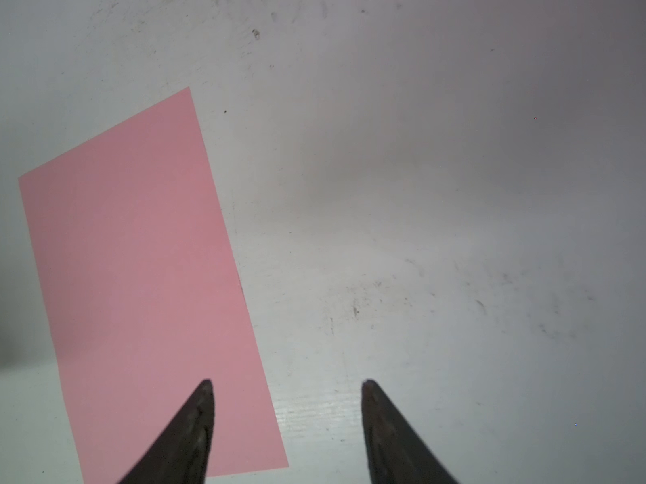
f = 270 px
<question>What advance is still needed to bring the fingertips level with the pink paper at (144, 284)?</question>
<answer>5.4 in.</answer>
<question>The pink paper, relative to the gripper: left side or right side?</question>
<answer>Left.</answer>
